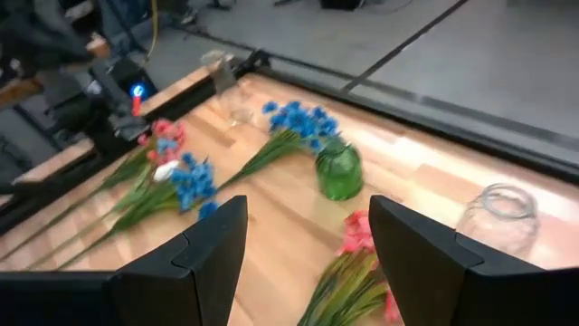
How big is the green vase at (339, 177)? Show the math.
Actual span ≈ 8.7 cm
Endpoints: (334, 138), (343, 200)
Span in the image = √((343 − 334)² + (200 − 138)²) = 63 px
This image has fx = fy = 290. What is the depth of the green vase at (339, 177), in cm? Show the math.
Depth = focal length × actual span ÷ span in the image = 290 × 8.7 ÷ 63 = 40.0 cm
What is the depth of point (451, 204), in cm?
36.3
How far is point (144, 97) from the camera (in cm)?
209.0
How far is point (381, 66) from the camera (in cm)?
223.0
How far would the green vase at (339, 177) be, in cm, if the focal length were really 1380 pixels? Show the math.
Depth = focal length × actual span ÷ span in the image = 1380 × 8.7 ÷ 63 = 190.6 cm
